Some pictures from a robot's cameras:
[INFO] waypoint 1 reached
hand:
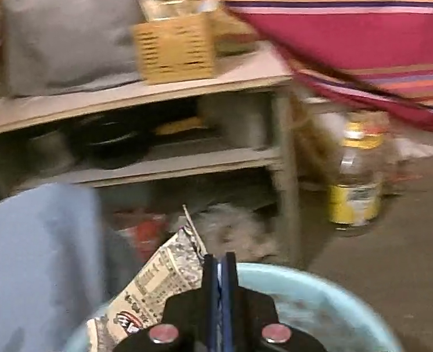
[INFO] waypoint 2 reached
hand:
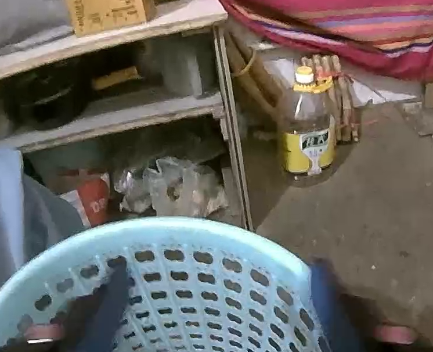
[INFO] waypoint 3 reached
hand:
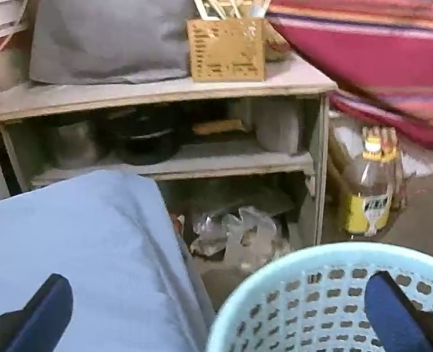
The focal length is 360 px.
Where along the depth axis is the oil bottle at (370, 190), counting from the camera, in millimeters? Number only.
1000
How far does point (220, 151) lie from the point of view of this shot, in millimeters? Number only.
887
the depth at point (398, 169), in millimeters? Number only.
1174
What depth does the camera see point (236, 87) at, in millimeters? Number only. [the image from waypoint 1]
664
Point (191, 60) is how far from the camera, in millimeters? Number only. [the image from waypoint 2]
695
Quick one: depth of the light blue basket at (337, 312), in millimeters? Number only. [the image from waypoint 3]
346
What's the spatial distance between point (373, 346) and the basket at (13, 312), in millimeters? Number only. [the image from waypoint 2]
246
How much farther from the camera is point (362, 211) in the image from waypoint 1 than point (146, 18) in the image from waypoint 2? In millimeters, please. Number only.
383
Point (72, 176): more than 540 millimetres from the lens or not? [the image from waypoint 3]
yes
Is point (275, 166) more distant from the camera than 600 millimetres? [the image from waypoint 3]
yes
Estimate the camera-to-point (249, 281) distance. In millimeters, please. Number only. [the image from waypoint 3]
288
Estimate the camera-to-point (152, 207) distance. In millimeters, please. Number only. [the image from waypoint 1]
1046
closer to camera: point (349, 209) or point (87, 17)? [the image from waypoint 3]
point (87, 17)
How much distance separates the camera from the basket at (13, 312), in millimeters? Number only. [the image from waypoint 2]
219
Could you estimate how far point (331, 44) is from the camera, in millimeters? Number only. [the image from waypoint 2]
1039
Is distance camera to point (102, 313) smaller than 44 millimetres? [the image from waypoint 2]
no
